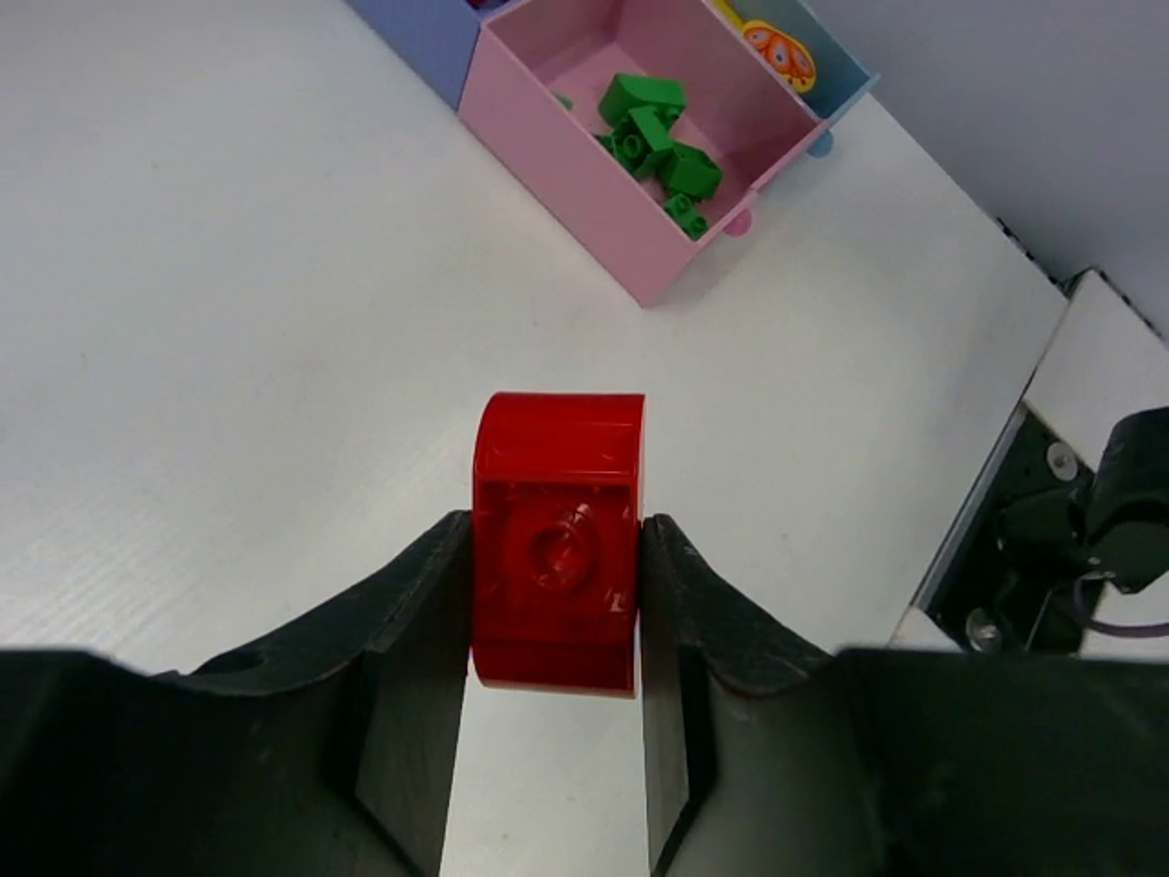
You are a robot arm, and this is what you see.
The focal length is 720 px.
### Would the small red plastic brick near (x=558, y=457) need a longer hook than the green studded plastic brick near (x=631, y=92) to pull it in to the camera?
no

### Advising a photographer using on-camera flash on two matching objects: which risks being underexposed, the green studded plastic brick near (x=631, y=92) or the small red plastic brick near (x=558, y=457)?
the green studded plastic brick

